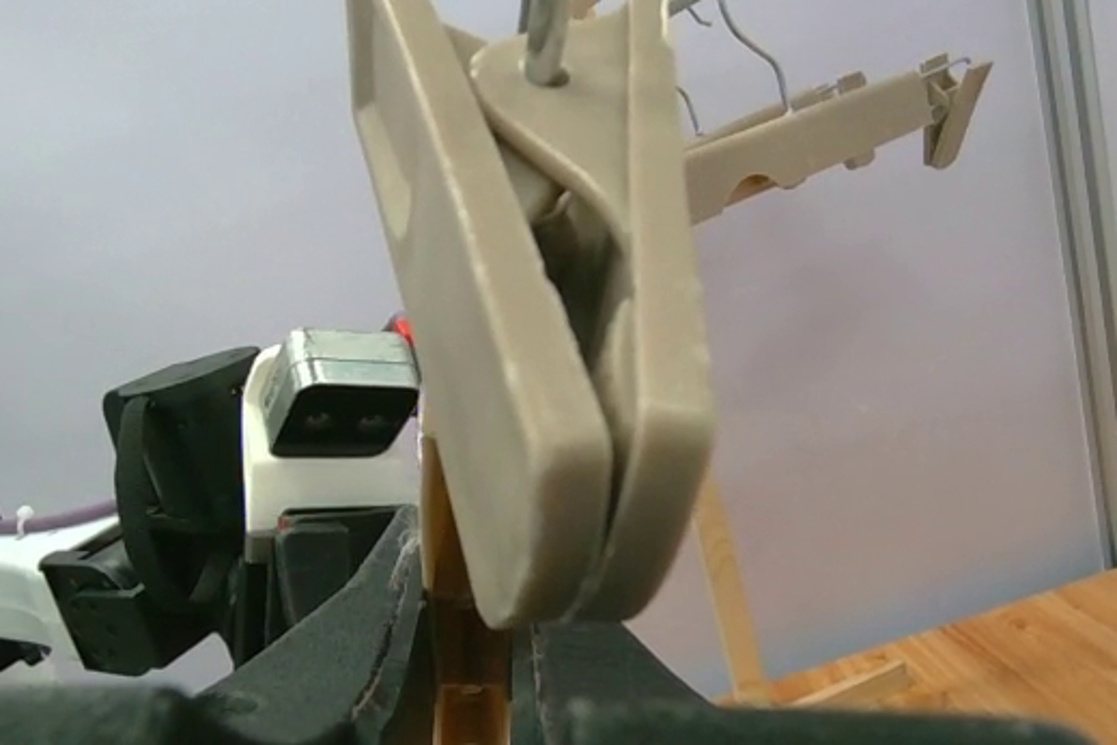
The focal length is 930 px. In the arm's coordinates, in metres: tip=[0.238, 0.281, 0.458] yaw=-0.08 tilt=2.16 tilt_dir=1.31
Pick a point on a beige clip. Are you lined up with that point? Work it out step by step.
Beige clip: at (592, 128)
Spot straight below the gripper: below the picture
Offset right in the picture ≈ 0.029 m
Offset up in the picture ≈ -0.044 m, ignoring height (the point only appears above the landing spot because of the viewpoint)
Picture right, in the arm's axes = (cos(yaw), sin(yaw)) = (cos(-0.08), sin(-0.08)) = (0.997, -0.080)
Picture up, in the arm's axes = (-sin(yaw), cos(yaw)) = (0.080, 0.997)
Move = offset right × picture right + offset up × picture up = 0.029 × (0.997, -0.080) + (-0.044) × (0.080, 0.997) = (0.025, -0.046) m
Target = tip + move = (0.238, 0.281) + (0.025, -0.046) = (0.263, 0.235) m
Distance to move = √(0.025² + (-0.046)²) = 0.052 m
Lined up (within 0.02 m)? 0.052 ≥ 0.02, so no
